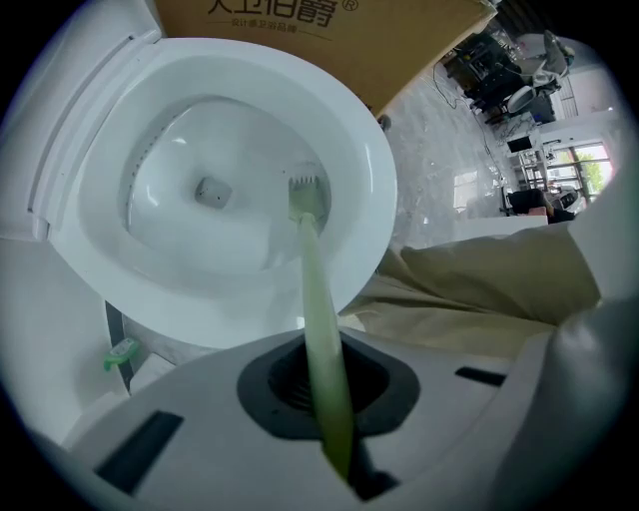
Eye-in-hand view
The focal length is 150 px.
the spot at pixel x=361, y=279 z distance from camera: 132 millimeters
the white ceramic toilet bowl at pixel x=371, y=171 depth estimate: 127 millimeters
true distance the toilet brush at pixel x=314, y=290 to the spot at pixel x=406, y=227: 715 millimeters
